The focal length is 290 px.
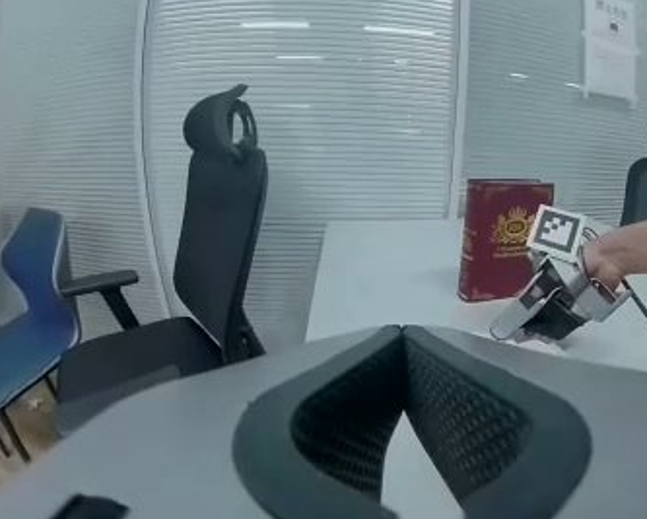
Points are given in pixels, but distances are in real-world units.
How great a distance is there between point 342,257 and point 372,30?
0.68m

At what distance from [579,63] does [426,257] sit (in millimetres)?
943

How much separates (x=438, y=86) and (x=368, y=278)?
0.65 m

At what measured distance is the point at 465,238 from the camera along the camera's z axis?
1.523ft

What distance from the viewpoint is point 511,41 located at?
64.0cm

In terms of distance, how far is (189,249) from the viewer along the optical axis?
79.4 cm

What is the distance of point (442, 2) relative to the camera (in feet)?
2.04

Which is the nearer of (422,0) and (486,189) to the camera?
(486,189)

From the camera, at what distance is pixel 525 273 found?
479mm

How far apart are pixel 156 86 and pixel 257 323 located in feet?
3.05

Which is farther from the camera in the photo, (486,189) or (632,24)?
(632,24)

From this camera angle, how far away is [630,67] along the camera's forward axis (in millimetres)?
574

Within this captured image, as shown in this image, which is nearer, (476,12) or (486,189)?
(486,189)

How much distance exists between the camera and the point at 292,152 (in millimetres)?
905

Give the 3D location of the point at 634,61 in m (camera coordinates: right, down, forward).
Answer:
(1.205, -0.728, 0.557)

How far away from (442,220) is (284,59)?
69.5cm

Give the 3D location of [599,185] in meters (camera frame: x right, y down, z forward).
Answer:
(1.105, -0.243, 0.831)

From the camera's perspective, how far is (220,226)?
652mm

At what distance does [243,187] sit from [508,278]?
0.54 metres

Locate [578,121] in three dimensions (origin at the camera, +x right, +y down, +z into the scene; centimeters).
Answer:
(92.1, -47.0, 72.7)

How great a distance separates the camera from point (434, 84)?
0.75m
